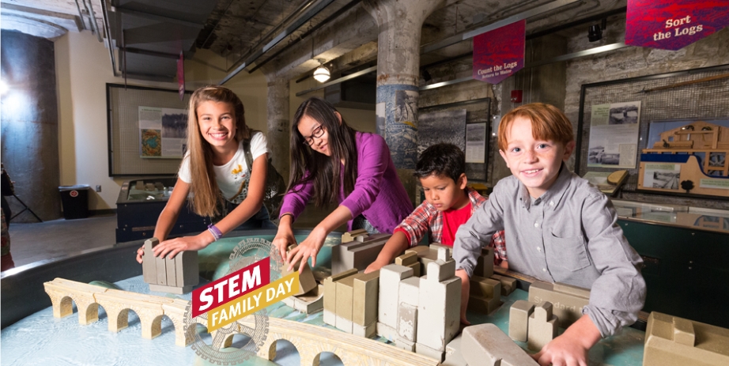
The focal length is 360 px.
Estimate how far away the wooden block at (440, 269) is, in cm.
72.6
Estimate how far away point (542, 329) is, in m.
0.76
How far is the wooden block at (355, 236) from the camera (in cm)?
133.3
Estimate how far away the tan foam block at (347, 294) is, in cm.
87.0
